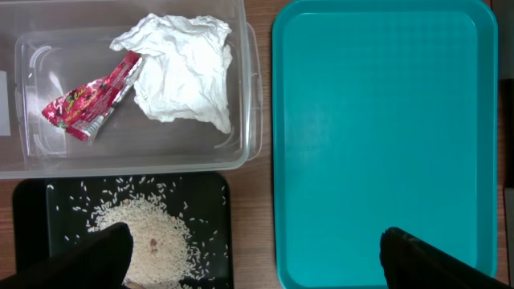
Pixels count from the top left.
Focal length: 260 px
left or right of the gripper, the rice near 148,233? Left.
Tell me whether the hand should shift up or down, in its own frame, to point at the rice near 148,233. Down.
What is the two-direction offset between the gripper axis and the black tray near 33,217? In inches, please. Left 11.9 in / down 6.6 in.
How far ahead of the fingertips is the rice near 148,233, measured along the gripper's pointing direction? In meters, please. 0.199 m.
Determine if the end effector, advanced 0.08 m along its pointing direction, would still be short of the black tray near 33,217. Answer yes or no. Yes.
